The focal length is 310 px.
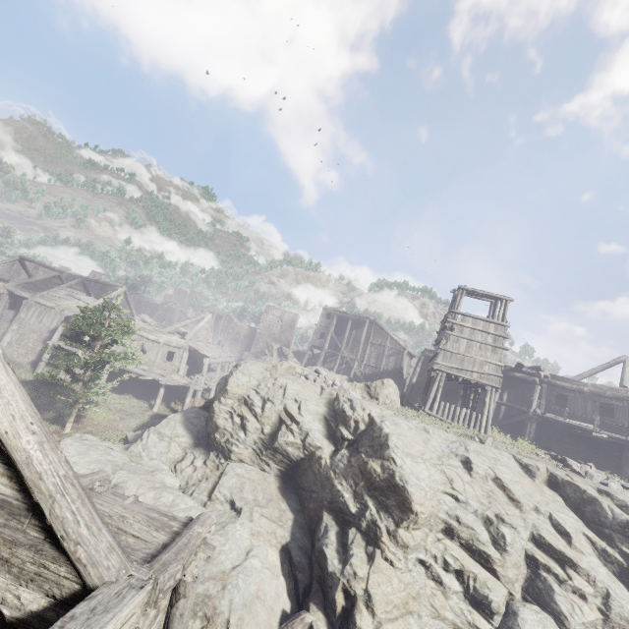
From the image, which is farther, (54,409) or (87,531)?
(54,409)

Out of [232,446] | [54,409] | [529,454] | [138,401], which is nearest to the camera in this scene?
[232,446]

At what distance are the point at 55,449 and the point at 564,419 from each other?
2587 cm

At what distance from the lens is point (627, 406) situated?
2031 cm

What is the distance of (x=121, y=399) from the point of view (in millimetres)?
24656

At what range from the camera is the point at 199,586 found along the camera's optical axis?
788 centimetres

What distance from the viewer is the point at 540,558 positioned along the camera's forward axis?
31.8ft

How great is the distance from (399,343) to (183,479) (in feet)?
102

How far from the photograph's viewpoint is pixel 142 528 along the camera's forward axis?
16.0ft

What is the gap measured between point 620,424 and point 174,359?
32778 mm

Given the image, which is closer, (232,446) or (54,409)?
(232,446)

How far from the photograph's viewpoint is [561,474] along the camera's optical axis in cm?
1257

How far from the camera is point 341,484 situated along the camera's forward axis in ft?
35.1

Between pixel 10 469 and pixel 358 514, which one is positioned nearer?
pixel 10 469

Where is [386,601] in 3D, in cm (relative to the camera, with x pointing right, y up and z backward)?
(187, -745, -815)

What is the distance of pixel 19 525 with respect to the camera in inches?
145

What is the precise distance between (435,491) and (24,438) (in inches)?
421

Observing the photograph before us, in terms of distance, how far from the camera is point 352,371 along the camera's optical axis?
3847 cm

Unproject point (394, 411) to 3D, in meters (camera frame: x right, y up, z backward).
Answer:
(3.88, -4.69, -15.24)

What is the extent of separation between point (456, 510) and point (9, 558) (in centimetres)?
1069

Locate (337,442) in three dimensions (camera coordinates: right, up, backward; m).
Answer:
(0.90, -5.02, -12.32)

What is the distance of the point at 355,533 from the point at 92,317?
16295 millimetres

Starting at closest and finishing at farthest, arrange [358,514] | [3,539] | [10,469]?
[3,539]
[10,469]
[358,514]
